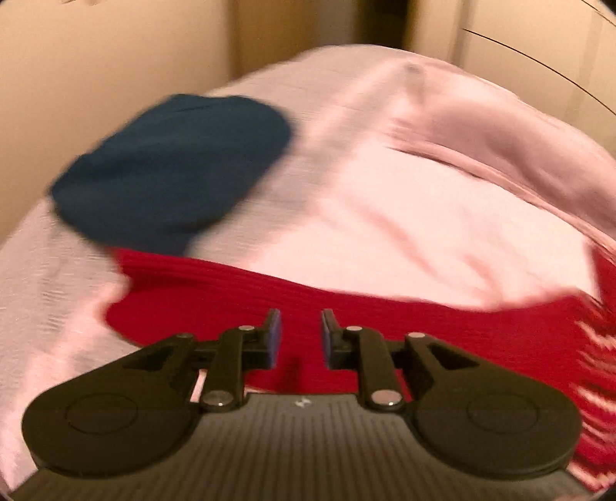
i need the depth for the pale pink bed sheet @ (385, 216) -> The z-distance from the camera to the pale pink bed sheet @ (385, 216) is 31.0 centimeters.
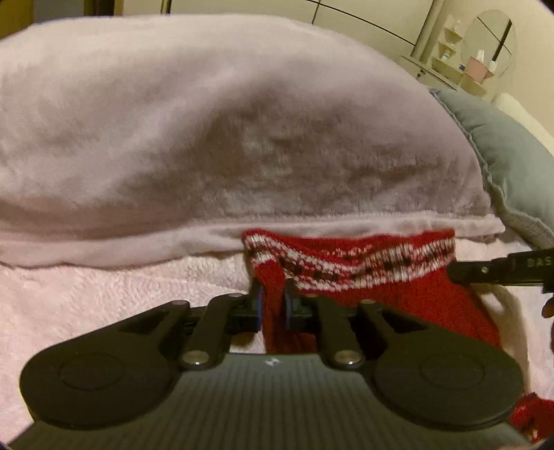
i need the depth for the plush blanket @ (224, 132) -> The z-distance from the camera to the plush blanket @ (224, 132) is 11.8 centimeters.
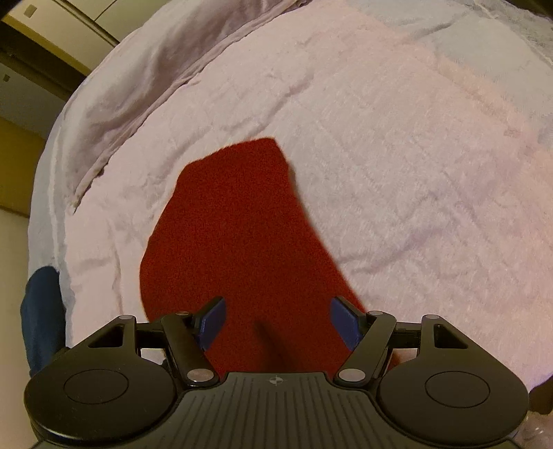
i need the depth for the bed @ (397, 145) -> The z-distance from the camera to the bed @ (397, 145) is 26.3 centimeters.
